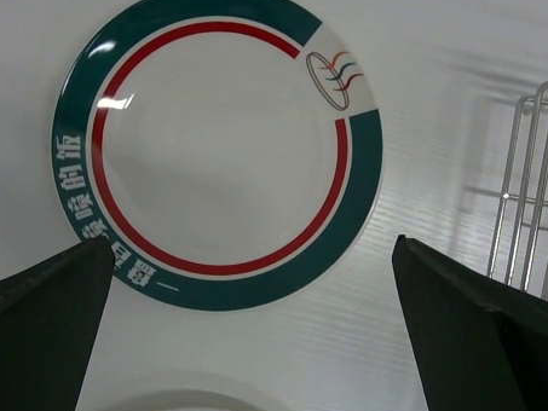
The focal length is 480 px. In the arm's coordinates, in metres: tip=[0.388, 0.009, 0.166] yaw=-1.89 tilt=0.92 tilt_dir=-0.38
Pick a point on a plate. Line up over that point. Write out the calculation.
Plate: pixel (217, 135)
Where the gripper would land: (239, 227)
Error right in the picture ≈ -0.014 m
Error up in the picture ≈ 0.059 m
Picture right, in the arm's axes = (cos(yaw), sin(yaw)) = (cos(-1.89), sin(-1.89)) = (-0.314, -0.949)
Picture up, in the arm's axes = (-sin(yaw), cos(yaw)) = (0.949, -0.314)
Move = error right * picture right + error up * picture up = -0.014 * (-0.314, -0.949) + 0.059 * (0.949, -0.314) = (0.060, -0.005) m
Target = tip + move = (0.388, 0.009) + (0.060, -0.005) = (0.448, 0.004) m
Distance to move = sqrt(0.060^2 + (-0.005)^2) = 0.060 m
Lined up before moving (within 0.02 m)? 0.060 >= 0.02, so no
